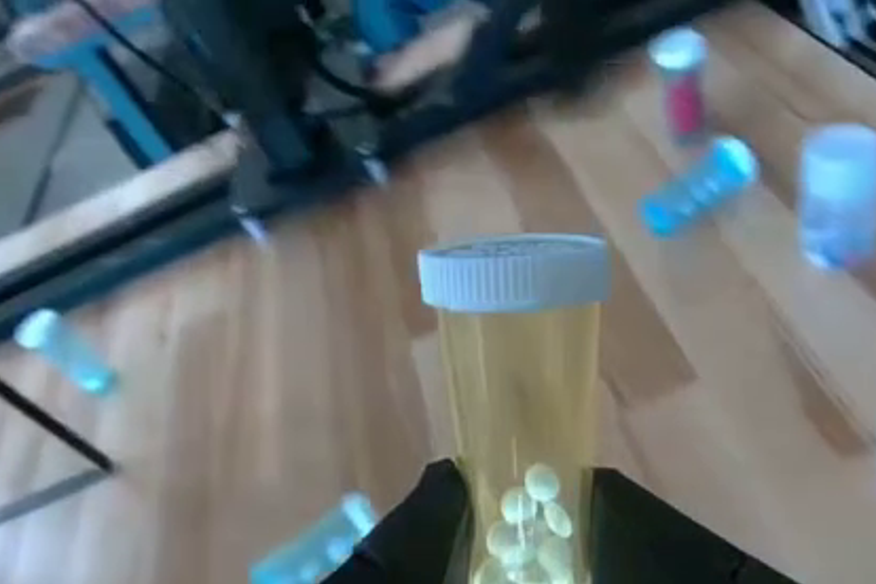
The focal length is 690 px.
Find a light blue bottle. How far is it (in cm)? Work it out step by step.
Pixel: (722, 174)
Edges: (644, 221), (750, 151)
Apparent size = sqrt((750 - 644)**2 + (221 - 151)**2) = 127 px
Physical size ~ 6.9 cm
Distance from the camera = focal length * physical size / apparent size = 690 * 6.9 / 127 = 37.5 cm
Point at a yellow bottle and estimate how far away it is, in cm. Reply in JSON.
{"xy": [517, 288], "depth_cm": 9.7}
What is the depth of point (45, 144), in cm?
326.1
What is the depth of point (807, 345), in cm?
31.2
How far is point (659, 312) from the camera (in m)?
0.354
